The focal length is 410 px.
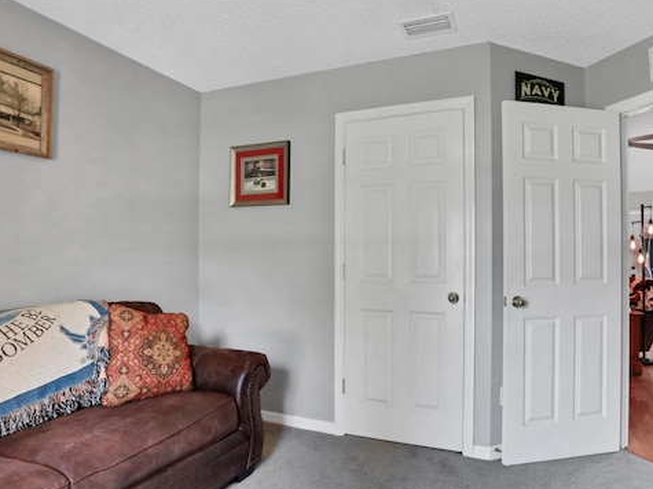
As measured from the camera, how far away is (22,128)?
2291 millimetres

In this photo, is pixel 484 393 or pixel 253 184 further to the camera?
pixel 253 184

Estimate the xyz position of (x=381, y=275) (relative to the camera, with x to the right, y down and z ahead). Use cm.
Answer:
(36, 20, 259)

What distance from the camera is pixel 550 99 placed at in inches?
96.6

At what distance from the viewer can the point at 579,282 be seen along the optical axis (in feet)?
7.43

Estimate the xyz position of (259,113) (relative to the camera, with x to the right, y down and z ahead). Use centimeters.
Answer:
(-47, -95, 311)

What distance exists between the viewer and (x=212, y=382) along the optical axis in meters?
2.16

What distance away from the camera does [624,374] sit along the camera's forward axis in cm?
230

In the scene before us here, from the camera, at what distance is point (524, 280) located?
2247 millimetres

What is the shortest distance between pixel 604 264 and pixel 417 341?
1.22 m

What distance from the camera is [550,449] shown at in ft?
7.19

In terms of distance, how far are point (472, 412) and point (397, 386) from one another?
0.47 meters

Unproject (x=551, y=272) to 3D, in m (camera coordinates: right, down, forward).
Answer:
(1.32, 0.17, 2.26)

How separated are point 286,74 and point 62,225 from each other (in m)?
1.69

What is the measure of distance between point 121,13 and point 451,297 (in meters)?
2.38

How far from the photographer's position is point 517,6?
202 centimetres

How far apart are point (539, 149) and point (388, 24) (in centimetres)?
111

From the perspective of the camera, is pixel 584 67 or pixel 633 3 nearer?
pixel 633 3

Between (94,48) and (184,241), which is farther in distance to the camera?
(184,241)

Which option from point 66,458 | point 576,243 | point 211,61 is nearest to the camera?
point 66,458

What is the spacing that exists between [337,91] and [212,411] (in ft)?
6.91

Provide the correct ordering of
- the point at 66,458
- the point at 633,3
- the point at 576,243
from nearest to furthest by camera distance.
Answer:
1. the point at 66,458
2. the point at 633,3
3. the point at 576,243

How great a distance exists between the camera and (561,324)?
224cm
